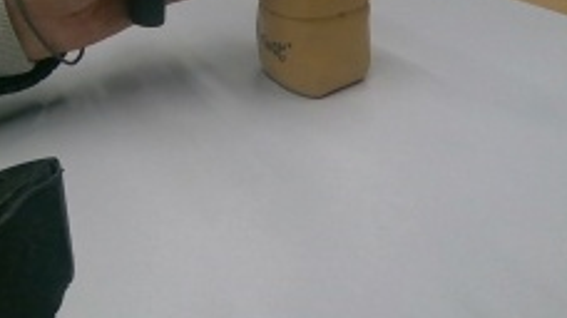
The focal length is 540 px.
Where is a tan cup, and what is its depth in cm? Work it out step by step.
Position in the image: (312, 23)
Opposite edges: (257, 26), (369, 26)
Apparent span = 369 - 257 = 112 px
Actual span ≈ 7.5 cm
Depth = focal length × actual span / apparent span = 540 × 7.5 / 112 = 36.2 cm
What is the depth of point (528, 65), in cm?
38.0
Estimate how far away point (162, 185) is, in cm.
30.0
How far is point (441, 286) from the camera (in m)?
0.228
